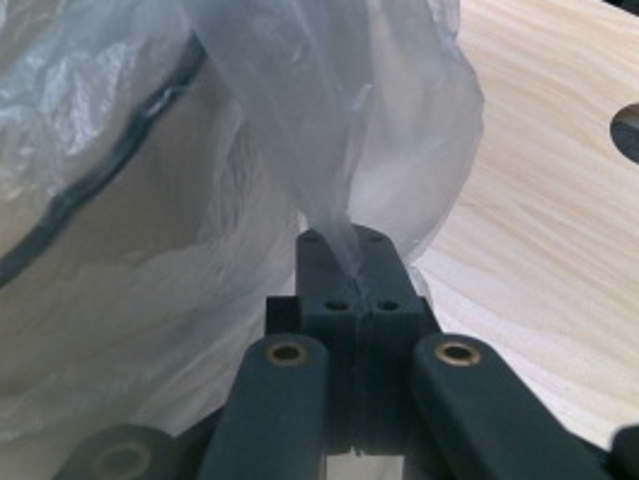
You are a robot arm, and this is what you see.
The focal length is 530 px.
Distance, the spot at pixel x=635, y=376 to the spot at pixel x=620, y=267? (in centimeters) Format: JSON
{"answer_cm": 6.1}
Distance, the spot at pixel x=533, y=134 to the spot at pixel x=492, y=403? (in centimeters) Format: JSON
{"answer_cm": 31.7}
Distance, the spot at pixel x=49, y=316 to the spot at pixel x=519, y=190? (in centimeters) Format: JSON
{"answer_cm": 27.0}
By what amount is the spot at pixel x=533, y=134 deeper than the spot at pixel x=635, y=376? (in centimeters) Format: JSON
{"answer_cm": 6.3}
